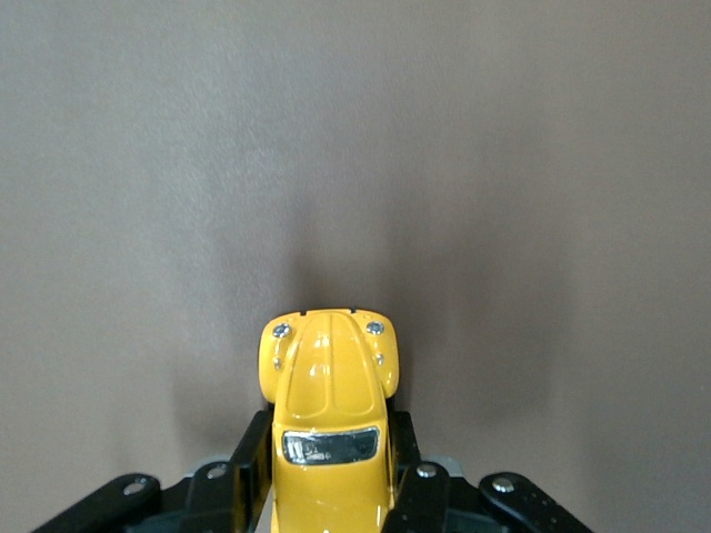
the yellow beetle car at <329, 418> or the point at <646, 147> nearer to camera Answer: The yellow beetle car at <329, 418> is the nearer one.
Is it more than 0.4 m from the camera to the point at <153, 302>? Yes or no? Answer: no
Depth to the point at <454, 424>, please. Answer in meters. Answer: 0.166 m from the camera.
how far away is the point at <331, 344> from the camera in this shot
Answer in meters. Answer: Estimated at 0.139 m.
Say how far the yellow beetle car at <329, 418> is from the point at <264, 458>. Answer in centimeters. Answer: approx 2.7 cm
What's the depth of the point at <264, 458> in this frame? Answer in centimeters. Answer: Approximately 13.9 cm.
